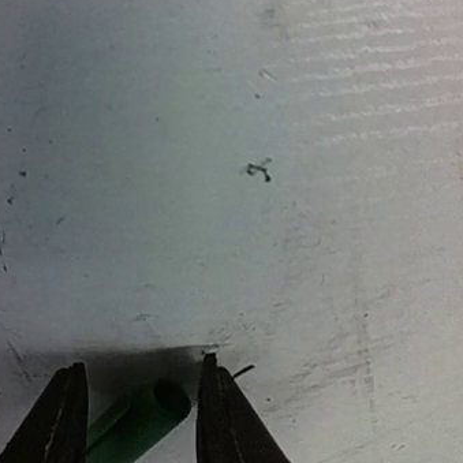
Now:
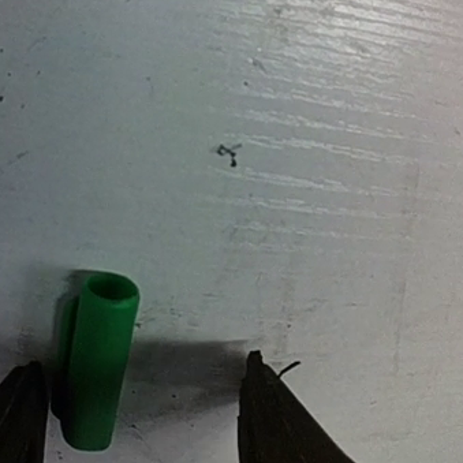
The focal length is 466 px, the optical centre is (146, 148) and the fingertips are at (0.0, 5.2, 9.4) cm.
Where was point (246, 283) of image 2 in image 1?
[312, 286]
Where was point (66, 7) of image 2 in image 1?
[54, 72]
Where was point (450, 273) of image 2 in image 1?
out of view
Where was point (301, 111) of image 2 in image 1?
[323, 108]
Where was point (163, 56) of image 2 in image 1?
[165, 93]
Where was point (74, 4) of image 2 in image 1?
[61, 67]
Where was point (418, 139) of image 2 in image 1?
[460, 100]
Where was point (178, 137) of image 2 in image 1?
[203, 167]
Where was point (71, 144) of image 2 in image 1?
[102, 199]
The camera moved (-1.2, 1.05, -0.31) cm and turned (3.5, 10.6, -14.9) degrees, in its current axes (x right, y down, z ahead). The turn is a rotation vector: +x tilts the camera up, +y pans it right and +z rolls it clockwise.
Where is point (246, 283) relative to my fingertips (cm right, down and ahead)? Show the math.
Same point in image 1: (312, 286)
Lens distortion: large, but it mostly cancels out here
Without the rotation = (312, 286) rotated by (-3.5, -10.6, 14.9) degrees = (180, 338)
Shift in x = 180 - 246 = -66 px
Pixels from centre = 180 - 146 = 34 px
Depth = (focal length * move right - pixels from centre * move ahead) / shift = (466 * (-1.2) - 34 * (-0.31)) / (-66) = (-559.2 - (-10.54)) / (-66) = -548.66 / (-66) = 8.3 cm
Right of the camera: about 1.9 cm
Down from the camera: about 2.5 cm
Offset = (right, down, depth) - fingertips = (1.9, 2.5, 8.3) - (0.0, 5.2, 9.4) = (1.9, -2.7, -1.1) cm
Between the fingers? no
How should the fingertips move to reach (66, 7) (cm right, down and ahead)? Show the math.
Same point in image 1: (54, 72)
Lens distortion: small
Without the rotation = (54, 72) rotated by (-3.5, -10.6, 14.9) degrees = (-17, 64)
Shift in x = -17 - 66 = -83 px
Pixels from centre = -17 - 146 = -163 px
Depth = (focal length * move right - pixels from centre * move ahead) / shift = (466 * (-1.2) - (-163) * (-0.31)) / (-83) = (-559.2 - 50.53) / (-83) = -609.73 / (-83) = 7.3 cm
Right of the camera = (x - centre x) * depth / focal length = (66 - 146) * 7.3 / 466 = -1.3 cm
Down from the camera = (y - centre y) * depth / focal length = (7 - 148) * 7.3 / 466 = -2.2 cm
Offset = (right, down, depth) - fingertips = (-1.3, -2.2, 7.3) - (0.0, 5.2, 9.4) = (-1.3, -7.4, -2.1) cm
Between the fingers? no
